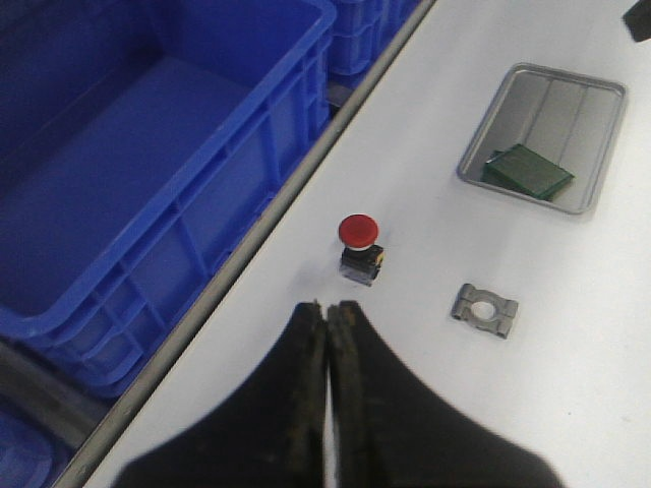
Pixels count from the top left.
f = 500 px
Prompt: distance camera point [454, 195]
Options: 43 inches | 22 inches | 165 inches | 85 inches
Response: 22 inches

Prompt: distance camera point [181, 299]
Options: 5 inches | 18 inches | 36 inches | 9 inches
Response: 18 inches

Prompt: distance camera point [425, 404]
Options: 9 inches | 4 inches | 6 inches | 3 inches
Response: 3 inches

Prompt: distance camera point [112, 136]
Options: 24 inches | 8 inches | 14 inches
Response: 24 inches

Prompt: distance camera point [60, 466]
Options: 16 inches | 8 inches
Response: 16 inches

